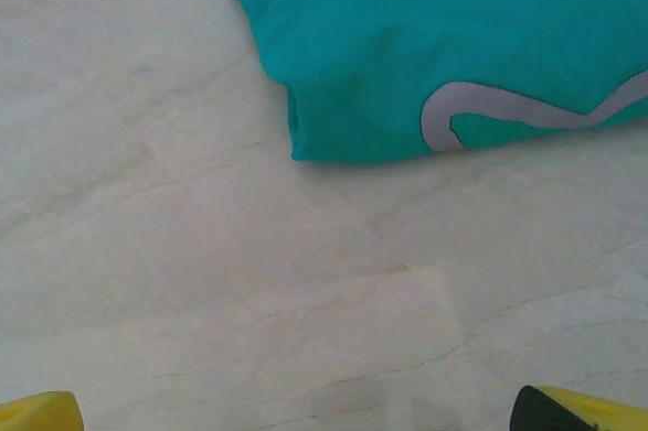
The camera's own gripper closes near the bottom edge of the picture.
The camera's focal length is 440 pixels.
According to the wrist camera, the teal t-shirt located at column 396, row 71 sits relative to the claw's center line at 0.06 m up.
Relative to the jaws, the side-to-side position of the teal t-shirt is 0.04 m to the right.
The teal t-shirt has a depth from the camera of 0.16 m.
